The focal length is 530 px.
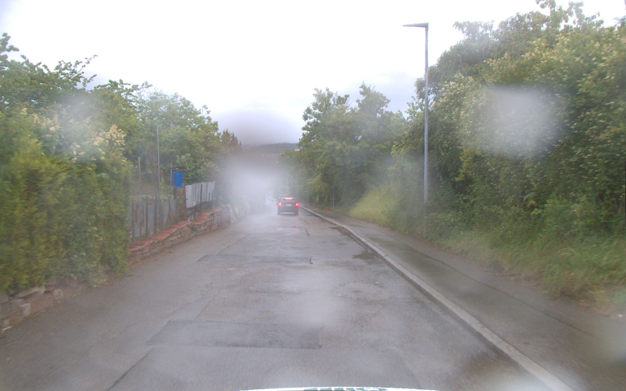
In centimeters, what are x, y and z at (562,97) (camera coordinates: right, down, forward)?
(371, -137, 800)

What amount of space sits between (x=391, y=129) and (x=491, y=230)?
24.2 m

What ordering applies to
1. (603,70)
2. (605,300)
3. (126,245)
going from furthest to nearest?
(126,245) → (603,70) → (605,300)

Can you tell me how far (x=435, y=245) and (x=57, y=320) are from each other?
9.77 meters

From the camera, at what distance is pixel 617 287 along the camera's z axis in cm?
640

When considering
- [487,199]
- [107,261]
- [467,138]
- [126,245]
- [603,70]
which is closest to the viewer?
[603,70]

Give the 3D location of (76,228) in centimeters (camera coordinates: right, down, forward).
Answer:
(-362, 52, 790)

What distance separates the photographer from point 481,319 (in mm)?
6231

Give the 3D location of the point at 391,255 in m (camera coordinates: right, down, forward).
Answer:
(1.73, 1.43, 12.40)

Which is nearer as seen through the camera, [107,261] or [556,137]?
[556,137]

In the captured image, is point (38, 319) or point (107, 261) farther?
point (107, 261)

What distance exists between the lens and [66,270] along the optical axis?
24.6 ft

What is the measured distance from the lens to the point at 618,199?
26.2 feet

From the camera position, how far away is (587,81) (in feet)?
25.2

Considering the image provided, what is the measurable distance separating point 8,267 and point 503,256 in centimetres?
758

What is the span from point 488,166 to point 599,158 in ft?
15.1

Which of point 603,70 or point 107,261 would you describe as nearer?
point 603,70

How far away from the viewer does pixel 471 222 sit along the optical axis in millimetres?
13012

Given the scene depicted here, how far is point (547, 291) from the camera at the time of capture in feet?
23.0

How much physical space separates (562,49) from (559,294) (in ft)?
14.0

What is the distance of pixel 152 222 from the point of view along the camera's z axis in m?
13.9

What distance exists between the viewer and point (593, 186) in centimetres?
793

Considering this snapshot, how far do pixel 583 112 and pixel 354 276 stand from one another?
4.76m
